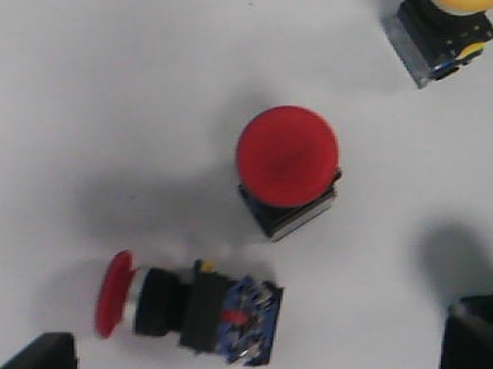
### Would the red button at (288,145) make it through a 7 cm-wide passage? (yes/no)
yes

